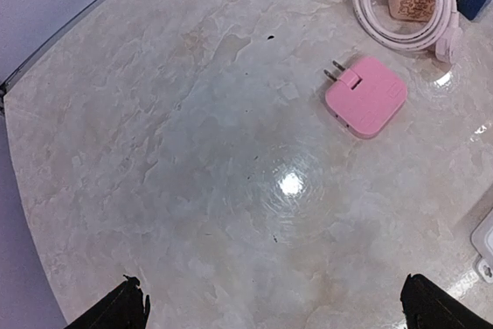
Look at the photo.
Q: From the camera's perspective, should a hand pushing the pink square plastic charger sideways toward the gripper start on its left or right side?
A: right
Q: As seen from the camera, a string stretched from the gripper to the pink square plastic charger would run in which direction, left or right?
A: right
